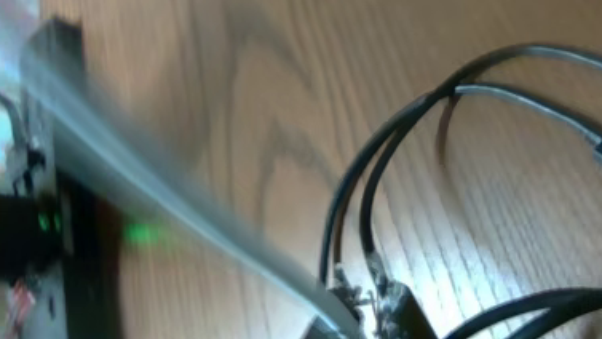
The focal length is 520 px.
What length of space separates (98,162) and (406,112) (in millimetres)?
262

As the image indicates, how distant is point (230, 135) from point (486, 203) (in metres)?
0.167

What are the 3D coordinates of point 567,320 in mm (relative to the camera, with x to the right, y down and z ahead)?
(96, 54, 178)

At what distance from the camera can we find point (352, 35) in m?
0.274

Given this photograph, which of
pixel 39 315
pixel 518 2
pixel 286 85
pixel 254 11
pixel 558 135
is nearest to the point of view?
pixel 558 135

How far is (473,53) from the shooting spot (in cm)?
22.6

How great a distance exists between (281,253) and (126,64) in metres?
0.225

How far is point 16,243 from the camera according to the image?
1.136 ft

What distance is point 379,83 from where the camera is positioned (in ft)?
0.842

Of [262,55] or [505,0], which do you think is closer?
[505,0]

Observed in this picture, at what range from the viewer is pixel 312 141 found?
27.8 centimetres

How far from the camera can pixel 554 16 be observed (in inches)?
8.07

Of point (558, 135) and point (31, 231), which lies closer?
point (558, 135)

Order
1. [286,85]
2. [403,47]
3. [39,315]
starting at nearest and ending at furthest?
[403,47] → [286,85] → [39,315]

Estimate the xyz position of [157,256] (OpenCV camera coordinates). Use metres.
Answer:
(-0.089, 0.055, 0.341)

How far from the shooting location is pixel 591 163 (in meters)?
0.185

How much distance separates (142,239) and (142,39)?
0.156 m

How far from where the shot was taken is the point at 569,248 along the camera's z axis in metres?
0.185

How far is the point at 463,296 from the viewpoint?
20.8 cm

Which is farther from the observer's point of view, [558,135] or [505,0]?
[505,0]

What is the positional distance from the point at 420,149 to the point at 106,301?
0.243m

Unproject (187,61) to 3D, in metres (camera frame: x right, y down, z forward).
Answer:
(-0.077, -0.075, 0.365)

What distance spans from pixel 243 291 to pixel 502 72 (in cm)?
17.5
